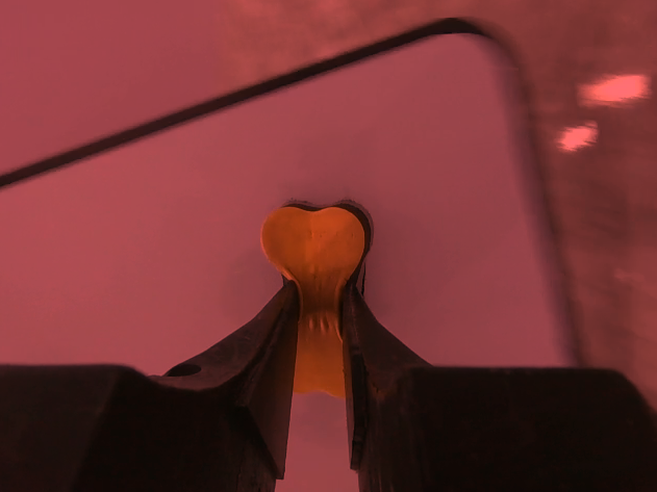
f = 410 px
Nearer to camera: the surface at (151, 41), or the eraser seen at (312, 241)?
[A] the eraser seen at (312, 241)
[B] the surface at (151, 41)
[A] the eraser seen at (312, 241)
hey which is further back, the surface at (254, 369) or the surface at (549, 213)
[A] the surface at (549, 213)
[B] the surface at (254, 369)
[A] the surface at (549, 213)
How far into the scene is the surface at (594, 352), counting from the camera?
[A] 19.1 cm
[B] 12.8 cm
[A] 19.1 cm
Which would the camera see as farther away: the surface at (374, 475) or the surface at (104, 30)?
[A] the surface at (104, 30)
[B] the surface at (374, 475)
[A] the surface at (104, 30)
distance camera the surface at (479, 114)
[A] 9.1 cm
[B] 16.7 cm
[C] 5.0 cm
[B] 16.7 cm
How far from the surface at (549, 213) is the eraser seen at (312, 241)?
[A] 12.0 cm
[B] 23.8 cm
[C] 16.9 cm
[A] 12.0 cm
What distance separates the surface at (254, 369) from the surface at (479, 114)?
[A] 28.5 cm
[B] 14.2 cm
[B] 14.2 cm
